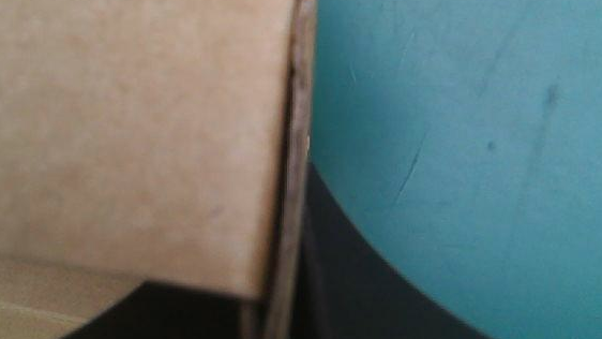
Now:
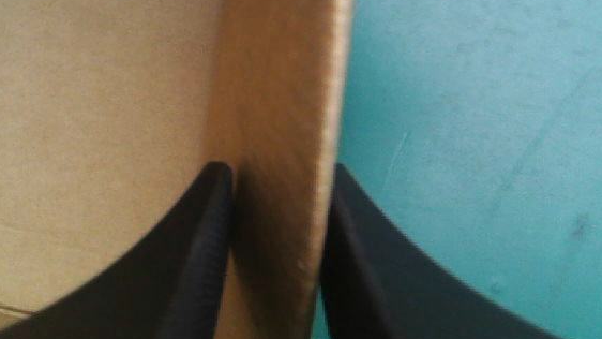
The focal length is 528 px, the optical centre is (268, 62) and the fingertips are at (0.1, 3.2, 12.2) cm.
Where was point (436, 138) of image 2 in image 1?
[436, 36]
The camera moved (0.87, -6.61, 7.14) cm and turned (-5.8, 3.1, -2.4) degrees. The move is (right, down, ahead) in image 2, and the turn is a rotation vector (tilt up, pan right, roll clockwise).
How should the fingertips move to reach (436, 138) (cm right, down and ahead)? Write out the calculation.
Same point in image 1: (436, 36)
Lens distortion: small
Corrected for the turn = (436, 36) rotated by (5.8, -3.1, 2.4) degrees = (408, -11)
Shift in y = -11 - 138 = -149 px
Pixels from centre = -11 - 62 = -73 px
Depth = (focal length * move down - pixels from centre * move ahead) / shift = (528 * (-6.61) - (-73) * 7.14) / (-149) = (-3490.08 - (-521.22)) / (-149) = -2968.86 / (-149) = 19.9 cm
Right of the camera = (x - centre x) * depth / focal length = (436 - 268) * 19.9 / 528 = 6.3 cm
Down from the camera = (y - centre y) * depth / focal length = (138 - 62) * 19.9 / 528 = 2.9 cm
Offset = (right, down, depth) - fingertips = (6.3, 2.9, 19.9) - (0.1, 3.2, 12.2) = (6.2, -0.3, 7.7) cm
Would closing now pinch that exact spot? no
